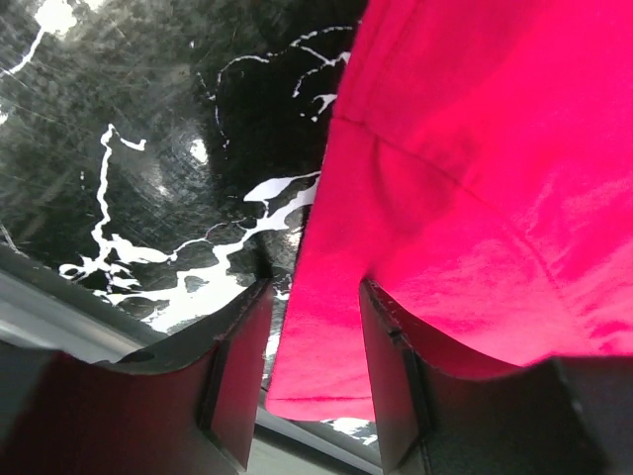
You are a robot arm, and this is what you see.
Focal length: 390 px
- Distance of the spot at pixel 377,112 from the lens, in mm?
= 106
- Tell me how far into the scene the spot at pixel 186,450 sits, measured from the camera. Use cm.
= 6.7
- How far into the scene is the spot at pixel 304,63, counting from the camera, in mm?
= 98
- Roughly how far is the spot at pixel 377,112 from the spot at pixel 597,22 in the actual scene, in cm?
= 5.7
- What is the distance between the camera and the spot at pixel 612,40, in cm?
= 9.8
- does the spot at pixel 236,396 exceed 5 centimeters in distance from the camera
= Yep.
